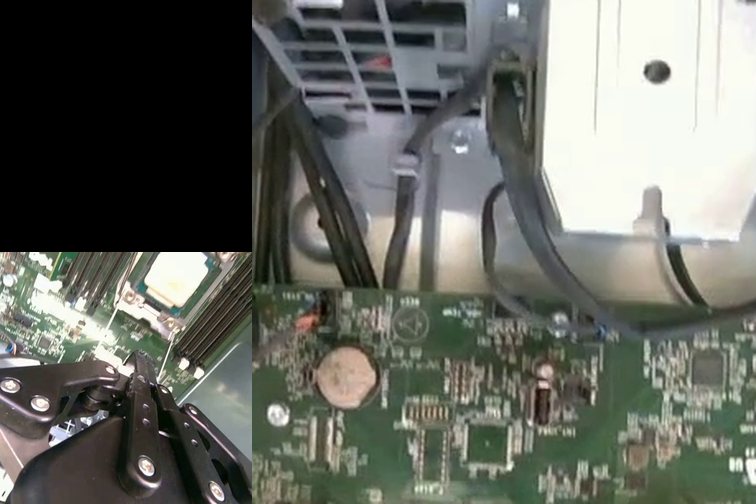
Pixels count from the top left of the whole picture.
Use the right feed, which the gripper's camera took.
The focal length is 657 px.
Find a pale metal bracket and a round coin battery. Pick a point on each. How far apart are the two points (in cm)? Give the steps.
Pale metal bracket: pixel (654, 78), depth ≈ 14.4 cm
Round coin battery: pixel (345, 371), depth ≈ 21.8 cm
Gap across the image ≈ 10.7 cm
Depth gap = 21.8 − 14.4 = 7.4 cm
Distance = √(gap across the image² + depth gap²) = √(10.7² + 7.4²) = 13.0 cm
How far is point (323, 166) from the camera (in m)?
0.231
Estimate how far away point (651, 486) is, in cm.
22.2
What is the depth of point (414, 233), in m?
0.240
